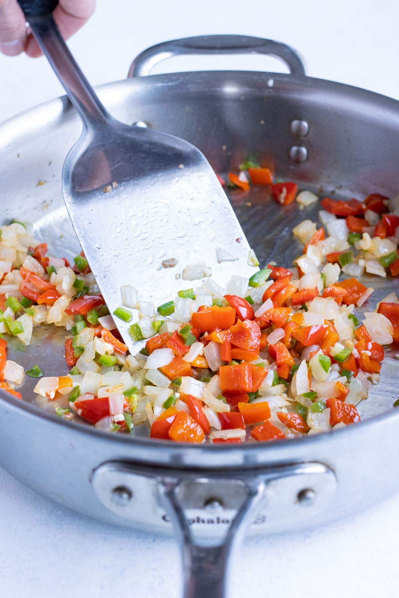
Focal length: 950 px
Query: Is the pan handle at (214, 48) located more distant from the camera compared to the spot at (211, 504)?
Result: yes
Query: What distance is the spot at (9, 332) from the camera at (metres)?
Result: approx. 0.572 metres
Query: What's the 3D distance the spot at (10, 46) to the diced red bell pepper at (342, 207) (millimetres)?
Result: approx. 254 millimetres
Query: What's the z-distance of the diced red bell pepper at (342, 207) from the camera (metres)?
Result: approx. 0.647 metres
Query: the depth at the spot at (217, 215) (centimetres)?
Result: approx. 60.2 centimetres
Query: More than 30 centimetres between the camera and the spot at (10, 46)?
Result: yes
